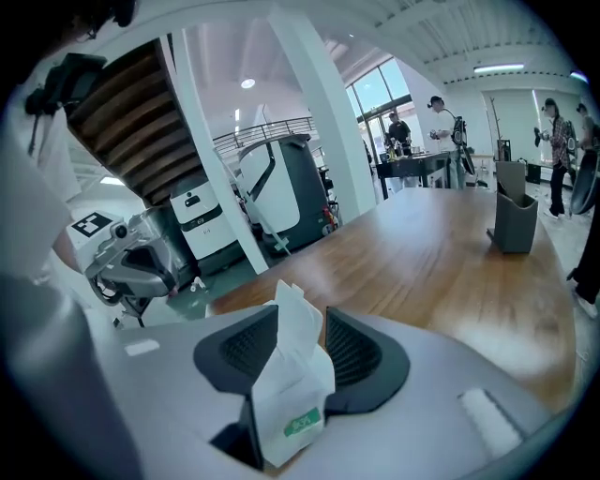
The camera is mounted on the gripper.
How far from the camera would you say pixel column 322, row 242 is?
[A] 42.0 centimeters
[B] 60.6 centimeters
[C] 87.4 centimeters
A
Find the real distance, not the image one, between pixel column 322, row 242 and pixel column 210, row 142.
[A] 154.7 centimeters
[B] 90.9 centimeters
B
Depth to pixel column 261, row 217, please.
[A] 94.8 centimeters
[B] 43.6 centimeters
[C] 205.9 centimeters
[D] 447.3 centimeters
A
